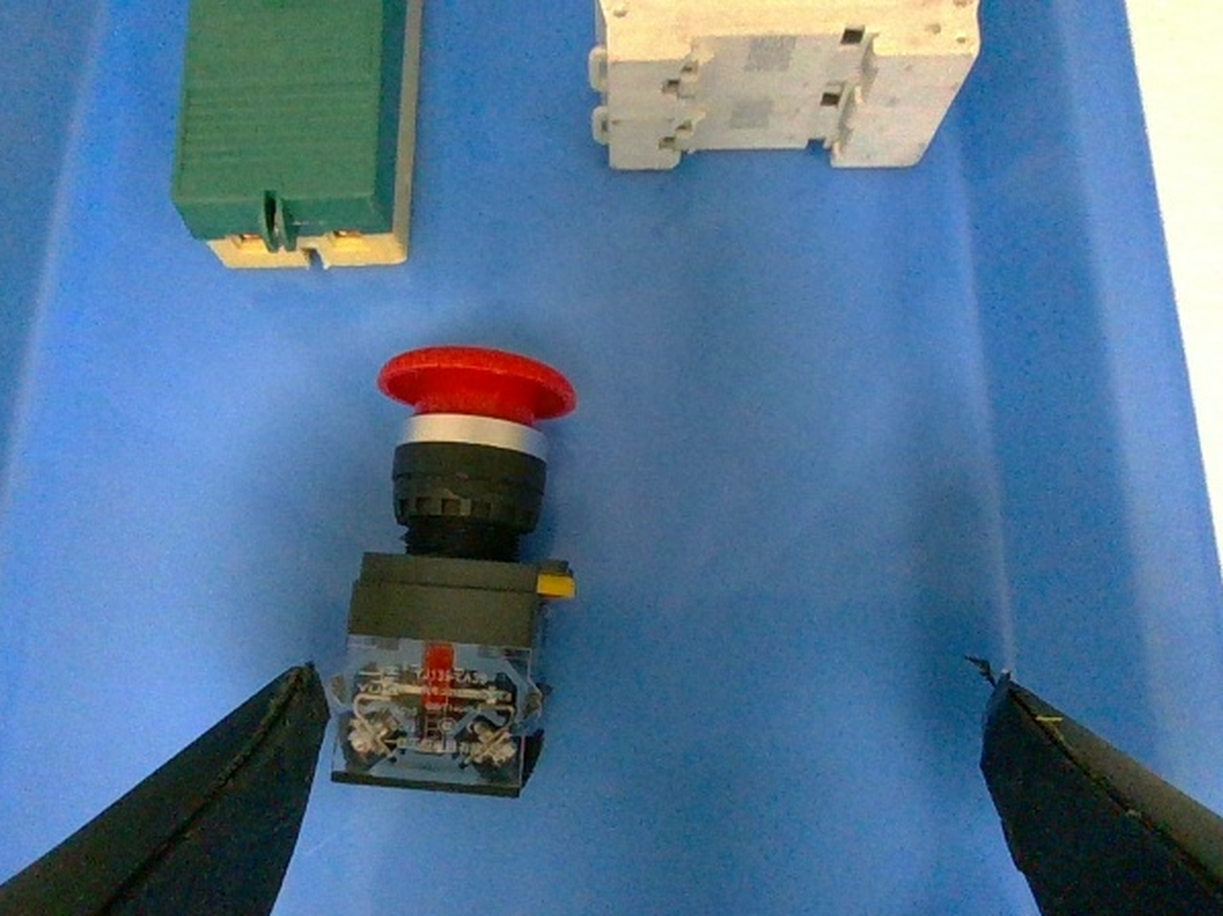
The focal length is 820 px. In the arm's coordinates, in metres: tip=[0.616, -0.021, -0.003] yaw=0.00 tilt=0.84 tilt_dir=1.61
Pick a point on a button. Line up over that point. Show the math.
Button: pixel (450, 583)
Where the gripper would land: (621, 711)
Error right in the picture ≈ -0.030 m
Error up in the picture ≈ 0.019 m
Picture right, in the arm's axes = (cos(yaw), sin(yaw)) = (cos(0.00), sin(0.00)) = (1.000, 0.000)
Picture up, in the arm's axes = (-sin(yaw), cos(yaw)) = (0.000, 1.000)
Move = error right × picture right + error up × picture up = -0.030 × (1.000, 0.000) + 0.019 × (0.000, 1.000) = (-0.030, 0.019) m
Goal = tip + move = (0.616, -0.021) + (-0.030, 0.019) = (0.586, -0.002) m
Distance to move = √((-0.030)² + 0.019²) = 0.036 m
Lined up already (within 0.02 m)? 0.036 ≥ 0.02, so no
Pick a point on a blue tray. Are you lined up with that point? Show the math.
Blue tray: pixel (835, 514)
Where the gripper would land: (621, 711)
Error right in the picture ≈ 0.046 m
Error up in the picture ≈ 0.041 m
Picture right, in the arm's axes = (cos(yaw), sin(yaw)) = (cos(0.00), sin(0.00)) = (1.000, 0.000)
Picture up, in the arm's axes = (-sin(yaw), cos(yaw)) = (0.000, 1.000)
Move = error right × picture right + error up × picture up = 0.046 × (1.000, 0.000) + 0.041 × (0.000, 1.000) = (0.046, 0.041) m
Goal = tip + move = (0.616, -0.021) + (0.046, 0.041) = (0.662, 0.020) m
Distance to move = √(0.046² + 0.041²) = 0.062 m
Lined up (within 0.02 m)? 0.062 ≥ 0.02, so no
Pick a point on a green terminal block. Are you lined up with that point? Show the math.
Green terminal block: pixel (297, 123)
Where the gripper would land: (621, 711)
Error right in the picture ≈ -0.067 m
Error up in the picture ≈ 0.114 m
Picture right, in the arm's axes = (cos(yaw), sin(yaw)) = (cos(0.00), sin(0.00)) = (1.000, 0.000)
Picture up, in the arm's axes = (-sin(yaw), cos(yaw)) = (0.000, 1.000)
Move = error right × picture right + error up × picture up = -0.067 × (1.000, 0.000) + 0.114 × (0.000, 1.000) = (-0.067, 0.114) m
Goal = tip + move = (0.616, -0.021) + (-0.067, 0.114) = (0.549, 0.093) m
Distance to move = √((-0.067)² + 0.114²) = 0.132 m
Lined up (within 0.02 m)? 0.132 ≥ 0.02, so no
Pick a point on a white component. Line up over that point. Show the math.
White component: pixel (784, 84)
Where the gripper would land: (621, 711)
Error right in the picture ≈ 0.034 m
Error up in the picture ≈ 0.126 m
Picture right, in the arm's axes = (cos(yaw), sin(yaw)) = (cos(0.00), sin(0.00)) = (1.000, 0.000)
Picture up, in the arm's axes = (-sin(yaw), cos(yaw)) = (0.000, 1.000)
Move = error right × picture right + error up × picture up = 0.034 × (1.000, 0.000) + 0.126 × (0.000, 1.000) = (0.034, 0.126) m
Goal = tip + move = (0.616, -0.021) + (0.034, 0.126) = (0.650, 0.105) m
Distance to move = √(0.034² + 0.126²) = 0.131 m
Lined up already (within 0.02 m)? 0.131 ≥ 0.02, so no
